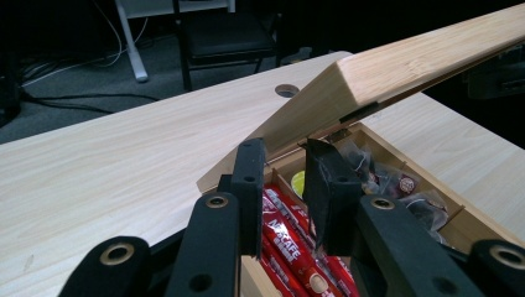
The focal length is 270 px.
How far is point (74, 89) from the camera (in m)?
1.554
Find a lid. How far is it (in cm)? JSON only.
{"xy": [381, 74], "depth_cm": 8.2}
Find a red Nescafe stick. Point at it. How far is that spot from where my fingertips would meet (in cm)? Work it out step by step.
Where the fingertips would meet: at (285, 166), depth ~ 11.4 cm
Red Nescafe stick: at (285, 239), depth ~ 22.8 cm
Forward = object depth - fingertip depth = 22.8 - 11.4 = 11.4 cm
Right of the fingertips ~ 1.0 cm
Down from the fingertips ~ 7.0 cm
Total distance = sqrt(forward**2 + right**2 + down**2) = sqrt(11.4**2 + 1.0**2 + 7.0**2) = 13.4 cm
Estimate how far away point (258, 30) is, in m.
1.252
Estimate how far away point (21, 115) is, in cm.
136.4
